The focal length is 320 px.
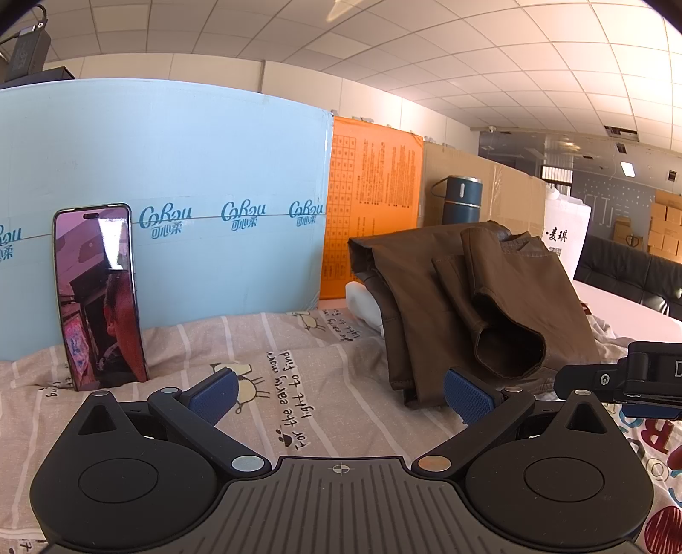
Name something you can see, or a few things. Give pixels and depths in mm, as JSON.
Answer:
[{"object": "phone", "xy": [100, 298], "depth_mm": 211}, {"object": "light blue carton", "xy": [171, 171], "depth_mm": 254}]

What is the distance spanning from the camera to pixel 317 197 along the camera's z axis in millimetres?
394

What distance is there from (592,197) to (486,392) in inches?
281.33

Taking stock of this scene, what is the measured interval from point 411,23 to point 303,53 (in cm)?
152.1

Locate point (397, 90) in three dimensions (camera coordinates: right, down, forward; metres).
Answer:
(0.855, -3.130, 4.161)

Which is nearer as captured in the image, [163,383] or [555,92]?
[163,383]

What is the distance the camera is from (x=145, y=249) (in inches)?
10.08

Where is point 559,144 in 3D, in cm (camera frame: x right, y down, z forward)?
(397.7, -273.9, 437.2)

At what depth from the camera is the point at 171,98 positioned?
22.8cm

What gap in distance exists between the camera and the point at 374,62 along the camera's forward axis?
10.424 ft

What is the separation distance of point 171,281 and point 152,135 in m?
0.144

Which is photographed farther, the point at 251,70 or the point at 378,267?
the point at 251,70

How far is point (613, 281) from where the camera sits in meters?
1.341

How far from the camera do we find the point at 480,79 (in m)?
3.108

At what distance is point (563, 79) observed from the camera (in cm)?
230.1

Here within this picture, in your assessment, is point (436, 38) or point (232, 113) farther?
point (436, 38)

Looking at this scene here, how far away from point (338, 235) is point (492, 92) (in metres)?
4.482

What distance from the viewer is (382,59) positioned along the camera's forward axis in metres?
3.079
